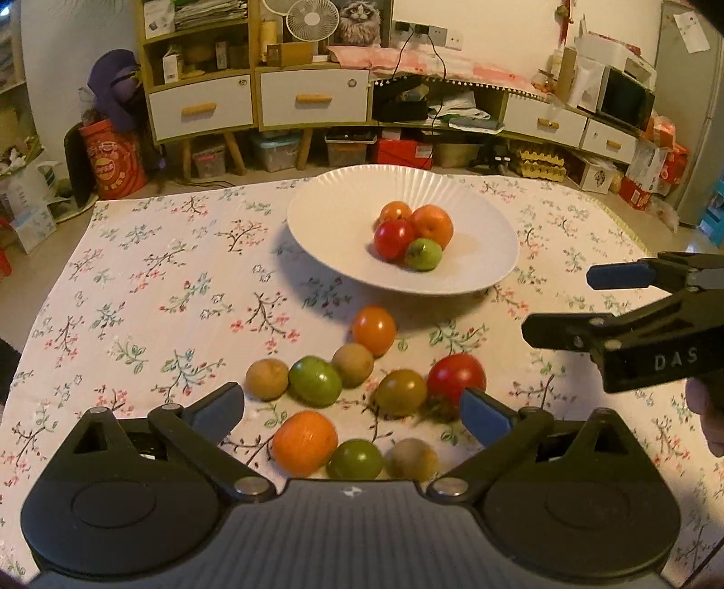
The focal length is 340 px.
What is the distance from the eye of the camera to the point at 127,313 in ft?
0.810

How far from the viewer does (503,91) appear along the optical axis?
98.2cm

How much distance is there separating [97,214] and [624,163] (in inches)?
82.81

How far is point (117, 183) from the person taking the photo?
3.325 ft

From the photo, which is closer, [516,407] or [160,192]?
[516,407]

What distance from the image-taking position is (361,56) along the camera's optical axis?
35.25 inches

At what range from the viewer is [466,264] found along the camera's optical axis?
276 mm

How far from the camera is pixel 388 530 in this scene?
4.9 centimetres

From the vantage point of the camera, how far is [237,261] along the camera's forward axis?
0.966ft

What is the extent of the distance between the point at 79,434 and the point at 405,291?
0.193 meters

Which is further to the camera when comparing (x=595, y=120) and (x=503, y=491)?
(x=595, y=120)

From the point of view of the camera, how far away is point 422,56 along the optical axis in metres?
0.933

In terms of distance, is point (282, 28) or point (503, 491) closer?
point (503, 491)

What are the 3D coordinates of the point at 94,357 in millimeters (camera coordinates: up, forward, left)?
(-38, 215, 211)

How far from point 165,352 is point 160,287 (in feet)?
0.245

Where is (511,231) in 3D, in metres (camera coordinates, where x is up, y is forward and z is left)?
(0.075, 0.288, -0.151)

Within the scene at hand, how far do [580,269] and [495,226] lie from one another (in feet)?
0.387

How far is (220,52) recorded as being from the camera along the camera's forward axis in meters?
0.862

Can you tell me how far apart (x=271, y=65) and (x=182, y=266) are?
0.968 m

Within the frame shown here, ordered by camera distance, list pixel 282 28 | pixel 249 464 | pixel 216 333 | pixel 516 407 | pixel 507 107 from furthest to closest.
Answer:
pixel 507 107 → pixel 282 28 → pixel 216 333 → pixel 516 407 → pixel 249 464

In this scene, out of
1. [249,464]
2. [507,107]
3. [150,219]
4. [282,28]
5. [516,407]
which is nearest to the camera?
[249,464]

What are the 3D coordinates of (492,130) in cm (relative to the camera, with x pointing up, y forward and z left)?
(68.1, 106.8, -53.3)

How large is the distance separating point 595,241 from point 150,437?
1.597ft
